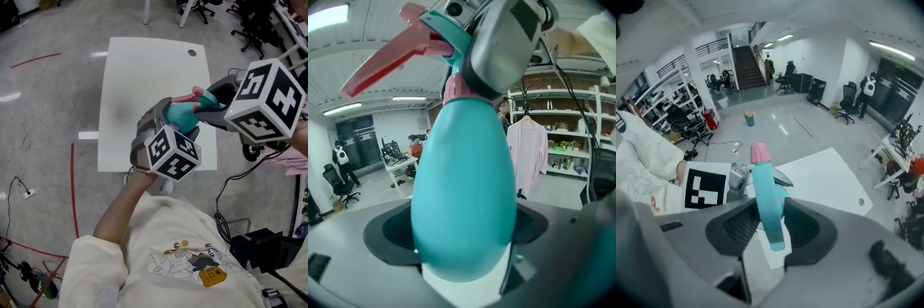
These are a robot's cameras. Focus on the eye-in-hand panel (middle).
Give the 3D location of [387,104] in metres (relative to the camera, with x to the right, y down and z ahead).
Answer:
(-3.081, -2.075, 2.817)

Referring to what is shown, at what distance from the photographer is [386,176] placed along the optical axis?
277.0 centimetres

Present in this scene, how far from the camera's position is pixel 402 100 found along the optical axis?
3.18 m

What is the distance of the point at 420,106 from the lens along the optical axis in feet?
14.54

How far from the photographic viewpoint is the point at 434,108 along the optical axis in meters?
4.70

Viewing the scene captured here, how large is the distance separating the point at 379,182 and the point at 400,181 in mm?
1083

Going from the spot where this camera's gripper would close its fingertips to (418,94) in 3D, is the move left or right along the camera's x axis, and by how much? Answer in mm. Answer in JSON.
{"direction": "left", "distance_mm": 1748}

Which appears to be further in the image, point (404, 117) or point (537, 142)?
point (404, 117)

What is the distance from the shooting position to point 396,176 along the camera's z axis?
86.69 inches

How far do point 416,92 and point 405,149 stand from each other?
2.96 metres

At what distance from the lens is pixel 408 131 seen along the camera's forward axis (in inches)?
176.56

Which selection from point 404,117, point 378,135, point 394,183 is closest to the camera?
point 394,183

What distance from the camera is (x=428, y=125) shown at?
5.29 m

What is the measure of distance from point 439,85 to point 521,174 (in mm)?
3872

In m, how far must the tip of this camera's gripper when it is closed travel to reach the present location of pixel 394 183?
1.83

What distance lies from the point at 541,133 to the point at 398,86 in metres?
3.96

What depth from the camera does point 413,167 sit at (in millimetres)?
1940

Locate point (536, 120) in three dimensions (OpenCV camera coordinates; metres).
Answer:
(1.822, -0.810, 1.791)

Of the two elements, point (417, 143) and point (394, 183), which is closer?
point (394, 183)

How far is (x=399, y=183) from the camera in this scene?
7.177ft

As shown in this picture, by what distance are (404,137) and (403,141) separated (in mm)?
176

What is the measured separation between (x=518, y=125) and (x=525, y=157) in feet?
1.42

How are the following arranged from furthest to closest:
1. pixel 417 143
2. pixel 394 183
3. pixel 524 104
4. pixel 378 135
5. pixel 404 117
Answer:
pixel 404 117
pixel 378 135
pixel 417 143
pixel 394 183
pixel 524 104

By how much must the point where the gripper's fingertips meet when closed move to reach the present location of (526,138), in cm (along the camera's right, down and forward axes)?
(80.5, -24.6, 89.0)

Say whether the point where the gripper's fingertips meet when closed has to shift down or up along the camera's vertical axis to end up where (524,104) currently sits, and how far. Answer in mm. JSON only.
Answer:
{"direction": "up", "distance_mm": 665}

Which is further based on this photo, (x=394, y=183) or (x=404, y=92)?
(x=404, y=92)

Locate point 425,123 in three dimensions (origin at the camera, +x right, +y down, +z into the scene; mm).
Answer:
(-2218, -1907, 5165)
